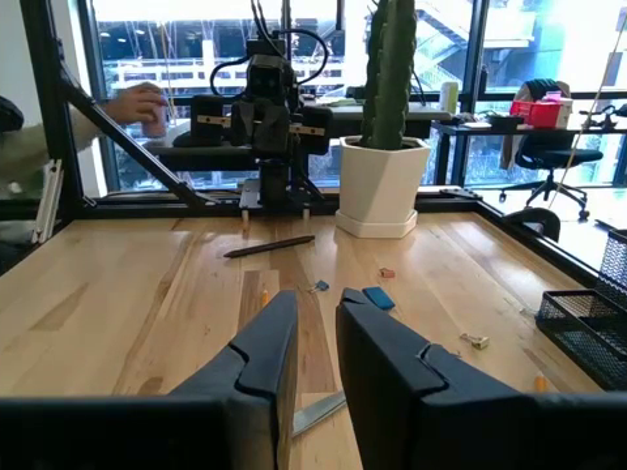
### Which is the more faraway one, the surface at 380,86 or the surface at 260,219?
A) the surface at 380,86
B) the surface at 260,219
B

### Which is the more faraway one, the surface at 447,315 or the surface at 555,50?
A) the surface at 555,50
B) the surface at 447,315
A

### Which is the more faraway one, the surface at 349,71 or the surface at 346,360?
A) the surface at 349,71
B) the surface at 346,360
A

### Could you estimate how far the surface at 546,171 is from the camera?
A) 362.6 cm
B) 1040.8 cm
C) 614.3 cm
A

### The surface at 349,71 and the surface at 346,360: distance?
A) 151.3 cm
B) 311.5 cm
B

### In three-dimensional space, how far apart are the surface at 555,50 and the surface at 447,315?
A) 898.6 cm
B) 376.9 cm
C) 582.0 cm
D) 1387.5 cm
B

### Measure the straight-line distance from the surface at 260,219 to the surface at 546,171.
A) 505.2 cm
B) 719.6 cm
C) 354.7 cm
C

